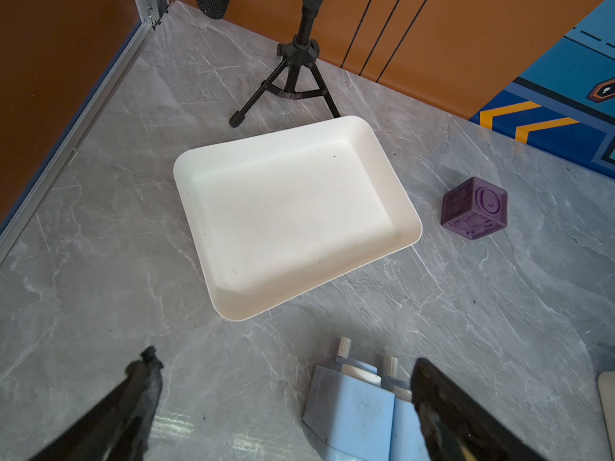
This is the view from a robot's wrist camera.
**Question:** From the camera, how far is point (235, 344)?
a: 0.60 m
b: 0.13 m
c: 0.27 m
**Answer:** c

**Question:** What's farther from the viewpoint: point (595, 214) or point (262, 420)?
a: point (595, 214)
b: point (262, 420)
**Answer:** a

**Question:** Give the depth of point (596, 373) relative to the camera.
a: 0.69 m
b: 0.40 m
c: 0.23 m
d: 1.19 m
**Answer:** b

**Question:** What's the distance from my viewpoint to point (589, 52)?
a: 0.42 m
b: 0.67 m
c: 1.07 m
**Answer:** a

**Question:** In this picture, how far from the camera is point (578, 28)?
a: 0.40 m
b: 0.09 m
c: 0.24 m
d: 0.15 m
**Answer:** a

